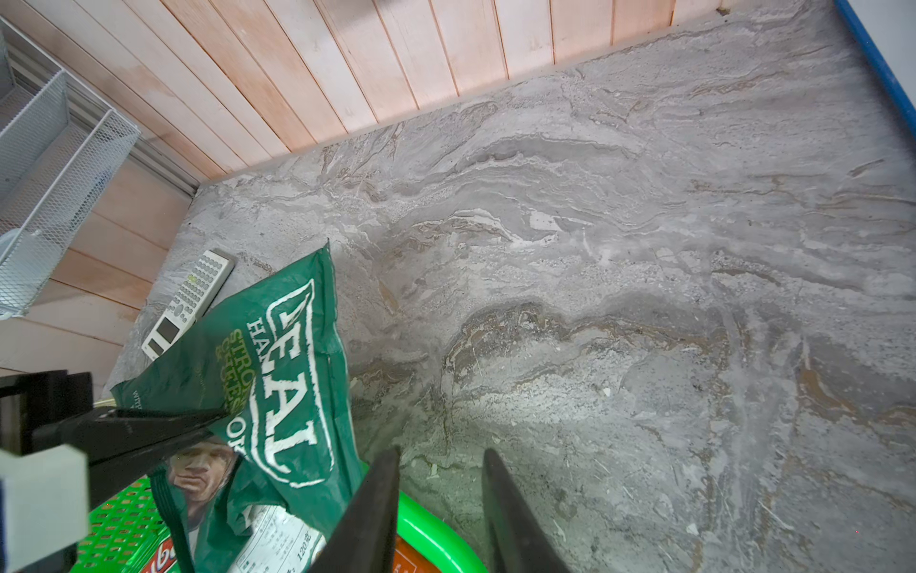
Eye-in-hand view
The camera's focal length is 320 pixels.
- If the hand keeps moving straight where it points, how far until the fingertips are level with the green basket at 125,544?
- 10.2 centimetres.
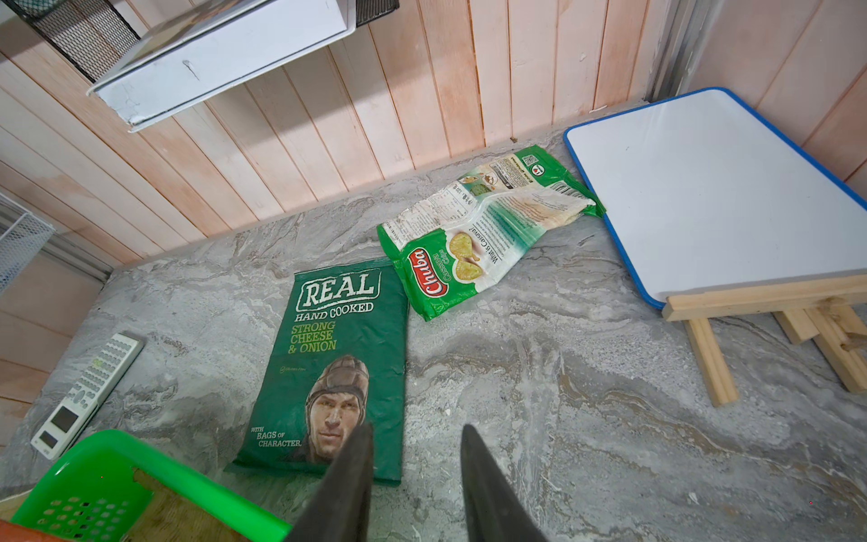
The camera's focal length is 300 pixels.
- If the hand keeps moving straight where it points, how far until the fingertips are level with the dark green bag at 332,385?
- 20.2 centimetres.
